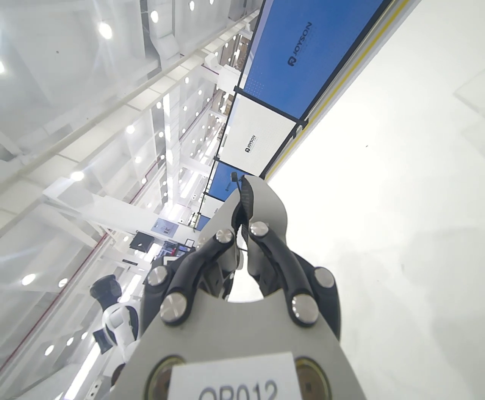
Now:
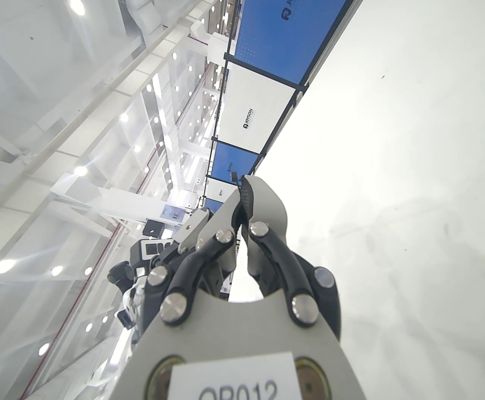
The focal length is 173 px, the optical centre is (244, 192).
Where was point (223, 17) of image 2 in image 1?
[235, 53]
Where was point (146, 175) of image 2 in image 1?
[143, 186]
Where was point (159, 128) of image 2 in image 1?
[163, 142]
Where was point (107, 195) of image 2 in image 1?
[100, 202]
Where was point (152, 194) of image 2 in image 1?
[145, 205]
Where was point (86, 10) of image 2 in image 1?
[113, 34]
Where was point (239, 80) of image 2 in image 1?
[245, 109]
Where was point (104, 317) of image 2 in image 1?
[70, 338]
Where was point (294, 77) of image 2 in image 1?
[295, 112]
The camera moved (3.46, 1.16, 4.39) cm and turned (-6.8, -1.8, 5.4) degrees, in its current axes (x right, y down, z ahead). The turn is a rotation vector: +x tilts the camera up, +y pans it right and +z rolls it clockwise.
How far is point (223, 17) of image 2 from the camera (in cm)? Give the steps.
Match in image 1: (235, 53)
Lens distortion: small
With the camera's turn undone = (235, 53) rotated by (6.8, 1.8, -5.4) degrees = (224, 17)
Parallax in x = 224 - 223 = 1 px, too small to triangulate
Depth by eye ~ 680.2 cm
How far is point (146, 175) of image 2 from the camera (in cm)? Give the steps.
Match in image 1: (143, 186)
Lens distortion: small
With the camera's turn undone = (143, 186) rotated by (6.8, 1.8, -5.4) degrees = (148, 175)
Parallax in x = 148 - 146 = 2 px, too small to triangulate
Depth by eye ~ 635.3 cm
